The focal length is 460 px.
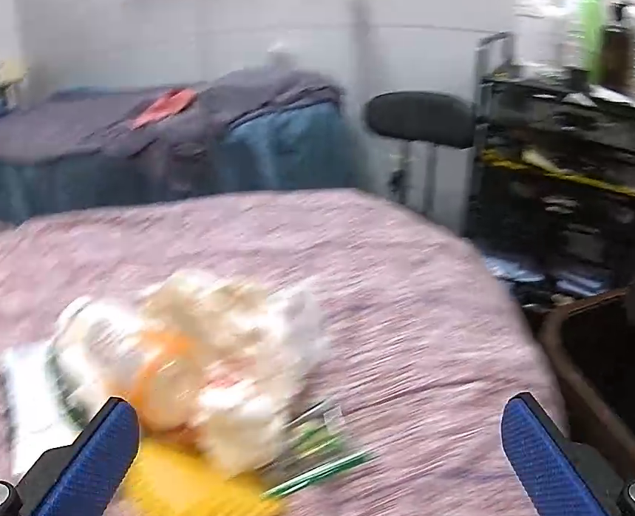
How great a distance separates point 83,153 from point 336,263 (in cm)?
82.4

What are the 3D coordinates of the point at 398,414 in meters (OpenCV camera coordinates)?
(0.051, 0.099, 0.274)

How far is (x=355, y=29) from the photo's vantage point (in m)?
1.22

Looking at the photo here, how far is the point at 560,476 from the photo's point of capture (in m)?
0.07

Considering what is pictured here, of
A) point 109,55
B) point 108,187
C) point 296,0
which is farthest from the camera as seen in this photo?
point 109,55

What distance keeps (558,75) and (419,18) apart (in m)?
0.59

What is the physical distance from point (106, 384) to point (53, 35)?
2583 mm

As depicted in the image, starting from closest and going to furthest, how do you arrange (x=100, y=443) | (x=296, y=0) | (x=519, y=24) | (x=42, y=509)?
(x=42, y=509)
(x=100, y=443)
(x=519, y=24)
(x=296, y=0)

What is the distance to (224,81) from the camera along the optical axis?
1109 mm

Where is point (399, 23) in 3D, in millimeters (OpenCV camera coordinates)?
(229, -665, 1150)

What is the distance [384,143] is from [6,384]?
1.26 metres

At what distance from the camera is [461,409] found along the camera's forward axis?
0.26 m

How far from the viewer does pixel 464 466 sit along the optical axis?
0.22 meters

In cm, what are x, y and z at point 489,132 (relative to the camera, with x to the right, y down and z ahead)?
(29.5, -21.7, 72.2)

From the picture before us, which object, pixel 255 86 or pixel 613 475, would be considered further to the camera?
pixel 255 86

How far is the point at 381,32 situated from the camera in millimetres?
1191

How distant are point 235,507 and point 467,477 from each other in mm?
129

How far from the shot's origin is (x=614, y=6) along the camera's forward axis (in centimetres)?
58.0

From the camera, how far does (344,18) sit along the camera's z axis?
4.019ft

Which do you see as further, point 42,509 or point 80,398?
point 80,398

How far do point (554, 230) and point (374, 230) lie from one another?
480 mm

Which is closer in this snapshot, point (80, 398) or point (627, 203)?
point (80, 398)

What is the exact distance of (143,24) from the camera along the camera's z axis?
163.3cm
